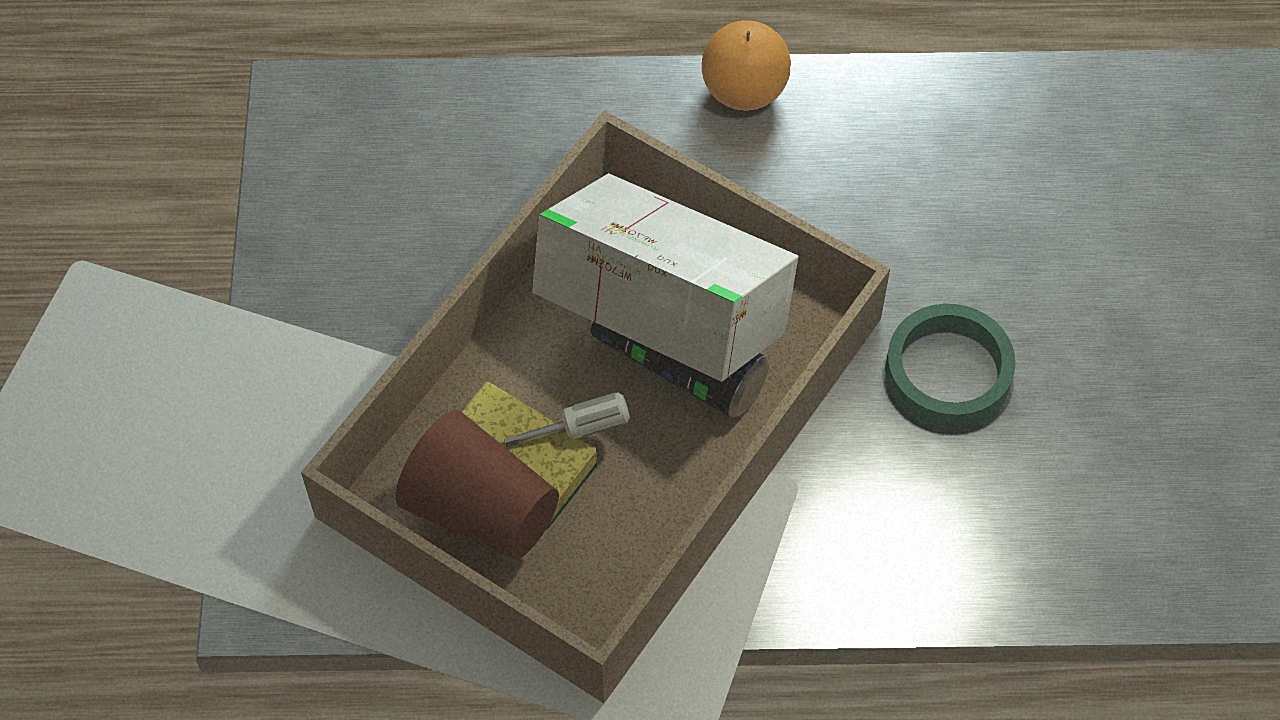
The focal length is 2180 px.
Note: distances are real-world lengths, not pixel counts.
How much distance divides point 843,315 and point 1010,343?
0.429 feet

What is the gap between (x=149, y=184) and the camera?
2.781 m

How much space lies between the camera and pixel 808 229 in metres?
1.648

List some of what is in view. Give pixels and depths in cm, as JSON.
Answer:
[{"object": "box", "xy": [664, 275], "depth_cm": 154.1}]

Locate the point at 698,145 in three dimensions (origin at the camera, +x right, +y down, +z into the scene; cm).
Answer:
(4.8, -17.5, 177.8)

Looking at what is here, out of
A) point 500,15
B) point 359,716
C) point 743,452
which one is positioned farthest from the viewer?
point 500,15

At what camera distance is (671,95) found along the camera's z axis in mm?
1802

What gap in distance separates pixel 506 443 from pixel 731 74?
1.198 feet

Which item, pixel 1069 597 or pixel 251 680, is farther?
pixel 251 680

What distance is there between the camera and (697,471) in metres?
1.629

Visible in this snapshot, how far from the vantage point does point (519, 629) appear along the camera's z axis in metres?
1.527

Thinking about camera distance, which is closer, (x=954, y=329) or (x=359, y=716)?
(x=954, y=329)

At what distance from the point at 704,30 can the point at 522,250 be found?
4.196 ft

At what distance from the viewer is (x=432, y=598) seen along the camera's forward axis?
1.582m

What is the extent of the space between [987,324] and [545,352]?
33.9 cm

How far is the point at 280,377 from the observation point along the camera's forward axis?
167.2 centimetres

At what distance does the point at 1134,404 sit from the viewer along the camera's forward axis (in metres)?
1.660

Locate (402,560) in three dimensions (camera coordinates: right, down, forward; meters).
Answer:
(-0.171, 0.144, 1.566)
